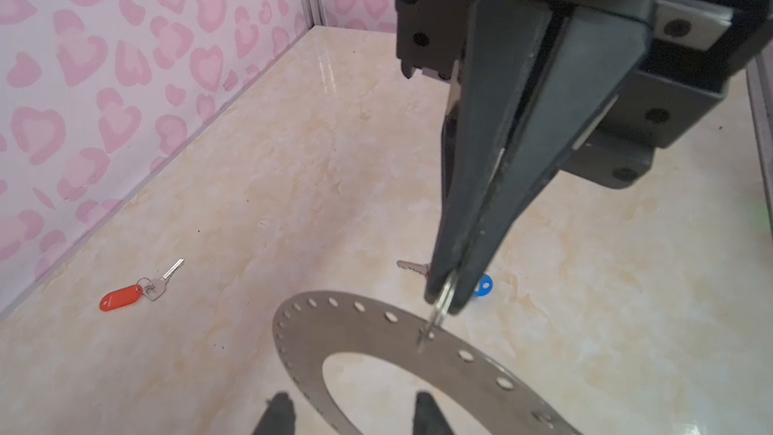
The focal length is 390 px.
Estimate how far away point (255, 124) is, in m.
0.630
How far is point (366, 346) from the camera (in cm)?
14.2
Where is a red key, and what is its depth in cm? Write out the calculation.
Pixel: (127, 295)
Edges: (99, 305), (143, 291)
Span in pixels = √((143 - 99)² + (305 - 291)²) = 46 px
Actual span ≈ 5.0 cm
Depth = focal length × actual span / span in pixels = 390 × 5.0 / 46 = 42.4 cm
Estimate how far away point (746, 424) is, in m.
0.283
